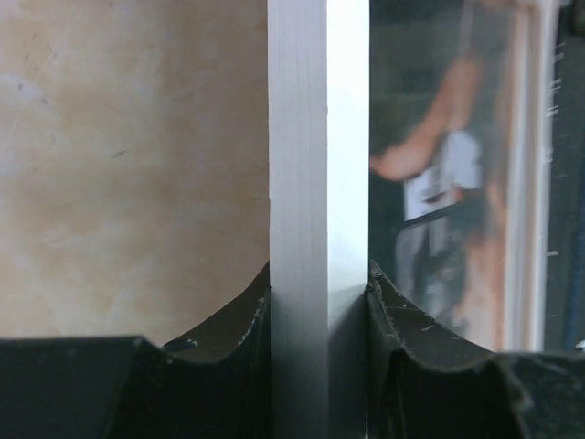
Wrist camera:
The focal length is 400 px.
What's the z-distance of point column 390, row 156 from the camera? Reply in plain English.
The estimated depth of point column 390, row 156 from the camera is 30.2 cm.
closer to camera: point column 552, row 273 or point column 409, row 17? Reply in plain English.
Measured from the camera, the closer of point column 552, row 273 and point column 409, row 17 is point column 409, row 17.
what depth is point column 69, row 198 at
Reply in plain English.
Point column 69, row 198 has a depth from the camera of 22.7 cm.
